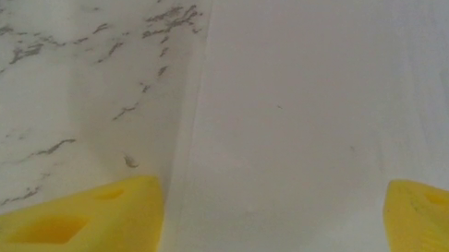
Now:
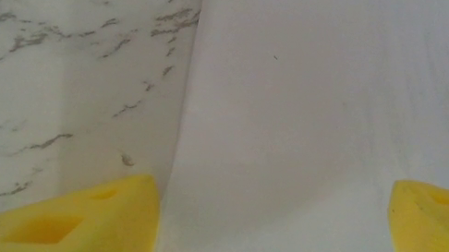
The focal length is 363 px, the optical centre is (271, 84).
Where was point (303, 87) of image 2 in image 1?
[307, 78]
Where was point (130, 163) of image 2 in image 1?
[134, 165]
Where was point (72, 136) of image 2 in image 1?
[75, 141]
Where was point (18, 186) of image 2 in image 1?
[29, 190]
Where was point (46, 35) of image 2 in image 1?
[42, 45]
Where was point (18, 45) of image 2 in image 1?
[17, 57]
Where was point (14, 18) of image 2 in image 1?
[11, 31]
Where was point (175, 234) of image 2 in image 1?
[184, 234]
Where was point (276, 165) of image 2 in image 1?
[285, 161]
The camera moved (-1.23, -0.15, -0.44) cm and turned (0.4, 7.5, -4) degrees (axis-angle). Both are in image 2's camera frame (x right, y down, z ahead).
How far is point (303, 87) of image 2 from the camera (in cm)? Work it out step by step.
Same point in image 1: (307, 78)
Lens distortion: small
Without the rotation = (307, 78) rotated by (-0.4, -7.5, 4) degrees = (260, 81)
Parallax in x = 260 - 303 = -43 px
Pixels from centre = 260 - 271 = -11 px
Depth = (focal length * move right - pixels from centre * move ahead) / parallax = (363 * (-1.23) - (-11) * (-0.44)) / (-43) = (-446.49 - 4.84) / (-43) = -451.33 / (-43) = 10.5 cm
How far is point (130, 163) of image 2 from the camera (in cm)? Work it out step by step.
Same point in image 1: (134, 165)
Lens distortion: small
Without the rotation = (134, 165) rotated by (-0.4, -7.5, 4) degrees = (70, 161)
Parallax in x = 70 - 130 = -60 px
Pixels from centre = 70 - 271 = -201 px
Depth = (focal length * move right - pixels from centre * move ahead) / parallax = (363 * (-1.23) - (-201) * (-0.44)) / (-60) = (-446.49 - 88.44) / (-60) = -534.93 / (-60) = 8.9 cm
